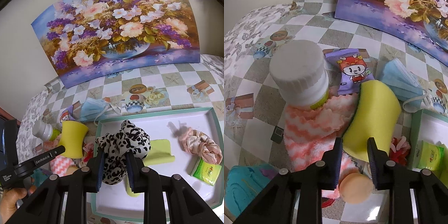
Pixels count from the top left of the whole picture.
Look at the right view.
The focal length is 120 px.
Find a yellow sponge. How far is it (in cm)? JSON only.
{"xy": [374, 116], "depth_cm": 13.0}
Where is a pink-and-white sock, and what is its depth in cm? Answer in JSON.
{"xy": [311, 130], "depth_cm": 11.6}
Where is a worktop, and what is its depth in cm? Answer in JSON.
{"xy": [262, 101], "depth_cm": 16.3}
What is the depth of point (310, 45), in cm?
9.2
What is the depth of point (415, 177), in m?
0.065
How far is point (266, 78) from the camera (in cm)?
17.6
